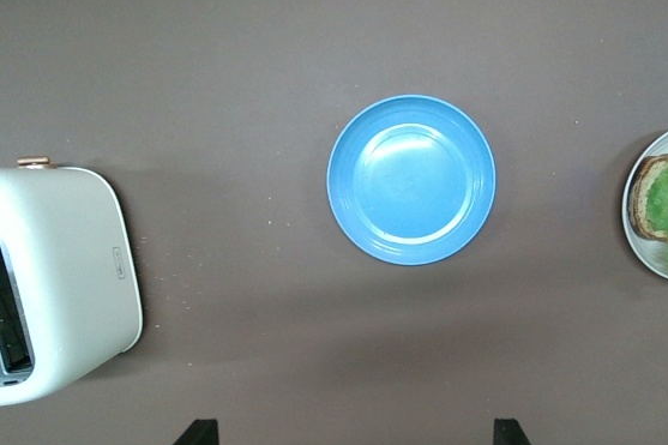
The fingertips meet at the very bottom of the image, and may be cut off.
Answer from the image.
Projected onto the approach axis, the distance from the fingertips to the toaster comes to 0.28 metres.
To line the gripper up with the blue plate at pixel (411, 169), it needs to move 0.04 metres to the right.
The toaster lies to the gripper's left.
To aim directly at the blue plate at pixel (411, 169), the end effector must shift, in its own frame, up.
